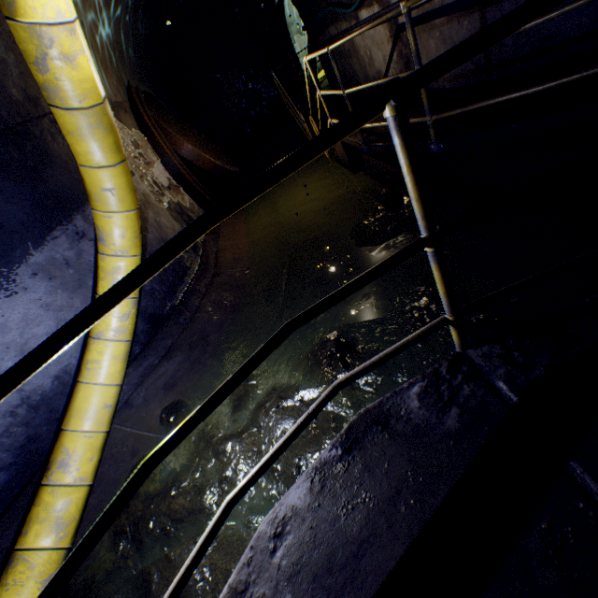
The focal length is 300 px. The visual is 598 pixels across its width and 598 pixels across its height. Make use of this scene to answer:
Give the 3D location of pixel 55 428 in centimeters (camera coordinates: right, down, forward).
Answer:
(-269, 143, 331)

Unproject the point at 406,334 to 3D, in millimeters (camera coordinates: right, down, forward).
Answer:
(1006, 335, 2787)

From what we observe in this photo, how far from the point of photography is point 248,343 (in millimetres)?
3879

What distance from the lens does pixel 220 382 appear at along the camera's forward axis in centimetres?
361

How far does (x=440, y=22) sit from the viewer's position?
12.3 feet

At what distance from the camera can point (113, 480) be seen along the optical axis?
319cm

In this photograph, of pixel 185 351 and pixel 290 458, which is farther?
pixel 185 351

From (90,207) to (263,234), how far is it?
10.3 feet

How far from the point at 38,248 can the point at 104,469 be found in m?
2.48

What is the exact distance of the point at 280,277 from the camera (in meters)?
4.65

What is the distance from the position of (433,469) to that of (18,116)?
15.2ft

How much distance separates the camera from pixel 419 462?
50.3 inches

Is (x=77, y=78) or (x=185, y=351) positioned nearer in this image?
(x=77, y=78)

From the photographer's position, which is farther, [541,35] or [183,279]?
[183,279]

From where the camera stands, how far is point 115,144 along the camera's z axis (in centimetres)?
266

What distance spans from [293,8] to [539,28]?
15664 mm

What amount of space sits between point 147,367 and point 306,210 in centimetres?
423

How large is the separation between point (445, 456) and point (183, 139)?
7.28 meters

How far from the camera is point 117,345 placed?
3.22 meters

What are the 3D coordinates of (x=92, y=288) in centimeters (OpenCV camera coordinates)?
(-243, -13, 352)

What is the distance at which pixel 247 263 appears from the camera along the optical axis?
5316mm

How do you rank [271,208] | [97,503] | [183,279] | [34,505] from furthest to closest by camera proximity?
[271,208] → [183,279] → [97,503] → [34,505]

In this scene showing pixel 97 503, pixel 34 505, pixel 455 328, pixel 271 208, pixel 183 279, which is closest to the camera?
pixel 455 328
